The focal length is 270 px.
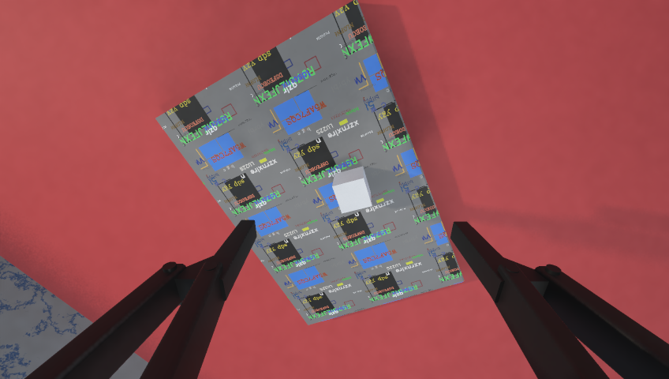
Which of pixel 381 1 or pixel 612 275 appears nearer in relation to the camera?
pixel 381 1

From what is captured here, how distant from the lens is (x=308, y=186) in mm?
186

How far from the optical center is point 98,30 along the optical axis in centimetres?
16.5

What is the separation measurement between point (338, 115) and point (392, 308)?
181 millimetres

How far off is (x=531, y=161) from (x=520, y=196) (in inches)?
1.02

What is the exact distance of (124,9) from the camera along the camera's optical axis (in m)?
0.16

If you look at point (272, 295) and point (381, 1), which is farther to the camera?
point (272, 295)

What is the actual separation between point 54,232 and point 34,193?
0.124 ft

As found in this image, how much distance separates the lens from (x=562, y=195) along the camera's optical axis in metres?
0.19

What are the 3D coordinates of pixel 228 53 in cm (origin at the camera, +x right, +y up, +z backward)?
(-6.4, 8.3, -16.5)

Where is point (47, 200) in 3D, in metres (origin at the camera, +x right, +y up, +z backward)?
(-0.235, -0.009, -0.223)

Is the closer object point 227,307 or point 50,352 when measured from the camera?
point 227,307

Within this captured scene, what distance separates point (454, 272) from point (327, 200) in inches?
4.48

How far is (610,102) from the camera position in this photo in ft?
0.53

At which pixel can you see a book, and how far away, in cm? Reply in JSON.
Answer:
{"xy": [292, 161], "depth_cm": 17.9}

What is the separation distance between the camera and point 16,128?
7.77 inches

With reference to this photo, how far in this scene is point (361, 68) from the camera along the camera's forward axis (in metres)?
0.15

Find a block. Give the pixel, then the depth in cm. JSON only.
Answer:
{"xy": [352, 189], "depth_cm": 16.3}

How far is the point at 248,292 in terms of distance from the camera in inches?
9.94
